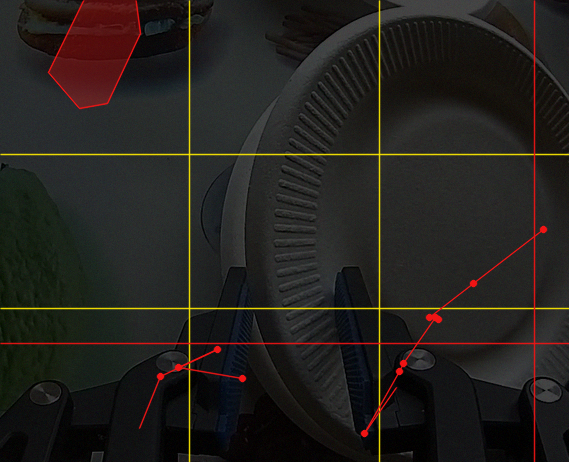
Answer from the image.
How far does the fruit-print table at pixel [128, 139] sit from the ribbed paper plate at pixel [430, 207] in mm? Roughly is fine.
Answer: Straight line: 115 millimetres.
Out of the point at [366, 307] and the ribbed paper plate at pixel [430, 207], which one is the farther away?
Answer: The ribbed paper plate at pixel [430, 207], by depth.
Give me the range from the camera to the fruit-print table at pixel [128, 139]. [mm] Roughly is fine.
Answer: I'd say 150 millimetres.
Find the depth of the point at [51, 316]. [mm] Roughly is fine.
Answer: Depth: 130 millimetres.
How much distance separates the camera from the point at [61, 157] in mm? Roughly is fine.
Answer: Roughly 142 millimetres from the viewpoint.
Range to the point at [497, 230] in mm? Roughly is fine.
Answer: Close to 157 millimetres.
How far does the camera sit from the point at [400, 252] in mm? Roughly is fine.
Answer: Roughly 143 millimetres from the viewpoint.
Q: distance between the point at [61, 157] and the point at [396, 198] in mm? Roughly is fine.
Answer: Roughly 124 millimetres.
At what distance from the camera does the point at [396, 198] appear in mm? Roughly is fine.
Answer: I'd say 144 millimetres.
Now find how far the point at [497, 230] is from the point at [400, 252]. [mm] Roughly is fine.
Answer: roughly 49 millimetres
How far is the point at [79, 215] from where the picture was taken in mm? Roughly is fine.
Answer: The depth is 139 millimetres.
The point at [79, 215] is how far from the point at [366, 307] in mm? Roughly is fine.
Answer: It comes to 103 millimetres.
